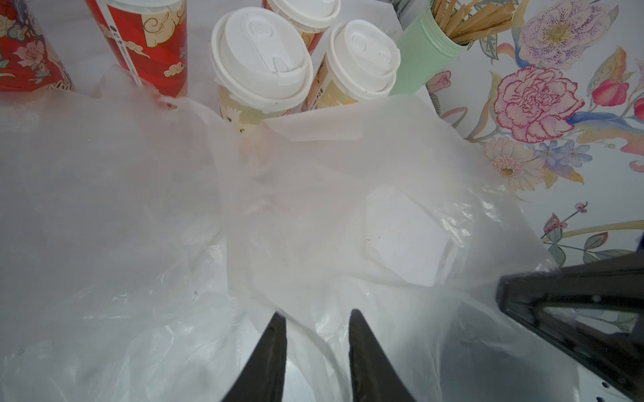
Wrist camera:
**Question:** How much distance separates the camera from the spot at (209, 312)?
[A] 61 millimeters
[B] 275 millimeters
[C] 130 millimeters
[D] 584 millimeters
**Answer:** B

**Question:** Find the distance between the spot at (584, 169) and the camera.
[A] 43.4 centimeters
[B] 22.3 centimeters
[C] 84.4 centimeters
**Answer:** A

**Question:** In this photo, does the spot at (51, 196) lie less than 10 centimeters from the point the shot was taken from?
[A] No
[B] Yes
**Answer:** A

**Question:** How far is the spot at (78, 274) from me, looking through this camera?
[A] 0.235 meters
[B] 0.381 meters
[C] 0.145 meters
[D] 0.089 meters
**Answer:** A

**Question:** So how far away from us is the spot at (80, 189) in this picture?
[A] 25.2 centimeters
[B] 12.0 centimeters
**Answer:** A

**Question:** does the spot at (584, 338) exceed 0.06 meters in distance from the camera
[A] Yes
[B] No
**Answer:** A

